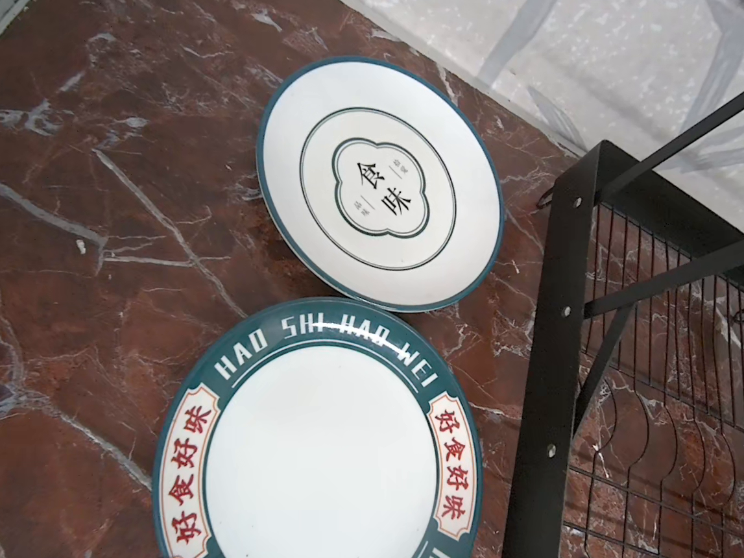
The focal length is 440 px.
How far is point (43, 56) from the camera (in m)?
0.281
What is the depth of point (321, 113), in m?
0.337
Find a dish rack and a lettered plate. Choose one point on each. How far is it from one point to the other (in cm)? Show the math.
Dish rack: pixel (689, 331), depth ≈ 44.9 cm
Lettered plate: pixel (318, 477), depth ≈ 27.1 cm
Difference across the image ≈ 36.9 cm
Depth difference = 44.9 - 27.1 = 17.8 cm
Distance = √(difference across the image² + depth difference²) = √(36.9² + 17.8²) = 41.0 cm
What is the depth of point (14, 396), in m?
0.230
